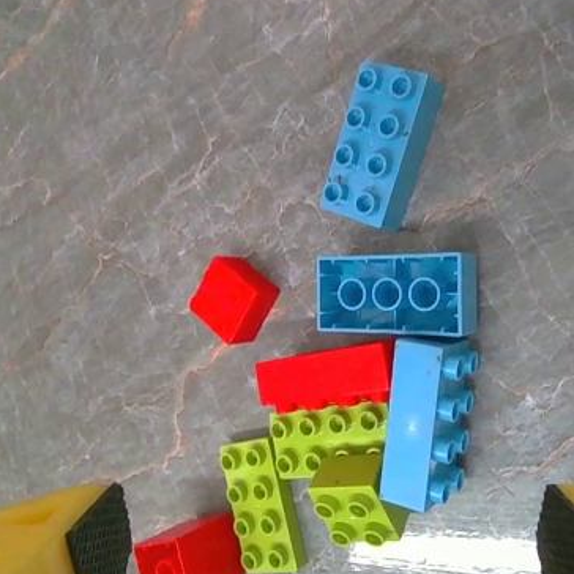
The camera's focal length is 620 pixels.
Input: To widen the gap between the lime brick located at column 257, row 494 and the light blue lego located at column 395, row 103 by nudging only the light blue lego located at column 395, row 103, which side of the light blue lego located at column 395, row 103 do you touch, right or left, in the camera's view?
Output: left
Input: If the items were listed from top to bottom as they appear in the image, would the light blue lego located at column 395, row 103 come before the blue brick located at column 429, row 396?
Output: yes
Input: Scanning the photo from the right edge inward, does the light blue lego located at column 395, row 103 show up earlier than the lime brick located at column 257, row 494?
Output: yes
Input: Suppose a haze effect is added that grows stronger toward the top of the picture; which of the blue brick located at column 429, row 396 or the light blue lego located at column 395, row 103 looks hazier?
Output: the light blue lego
